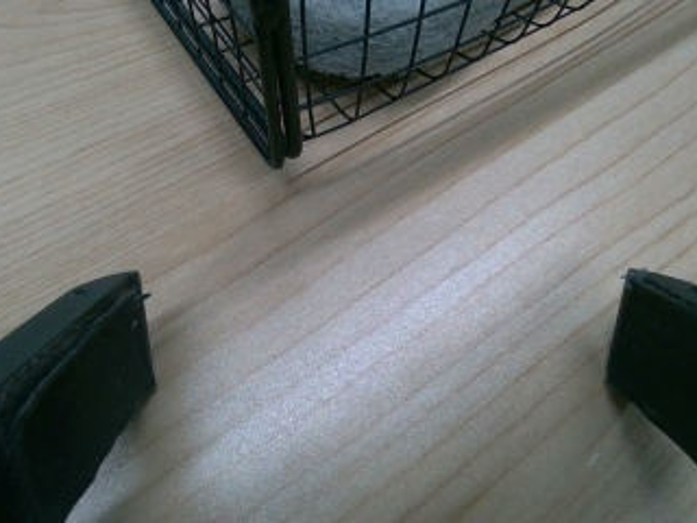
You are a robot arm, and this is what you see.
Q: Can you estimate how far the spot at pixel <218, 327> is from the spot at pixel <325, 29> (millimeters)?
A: 73 millimetres.
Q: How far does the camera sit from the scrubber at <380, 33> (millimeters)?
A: 105 millimetres.
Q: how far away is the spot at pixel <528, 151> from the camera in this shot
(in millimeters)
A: 124 millimetres.
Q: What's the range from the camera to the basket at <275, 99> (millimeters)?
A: 91 millimetres.
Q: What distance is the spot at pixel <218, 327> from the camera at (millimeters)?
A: 101 millimetres.
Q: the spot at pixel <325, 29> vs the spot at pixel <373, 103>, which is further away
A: The spot at pixel <373, 103>.
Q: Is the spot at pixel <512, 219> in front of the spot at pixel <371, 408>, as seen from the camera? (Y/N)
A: N.
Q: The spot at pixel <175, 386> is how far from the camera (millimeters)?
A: 95 millimetres.
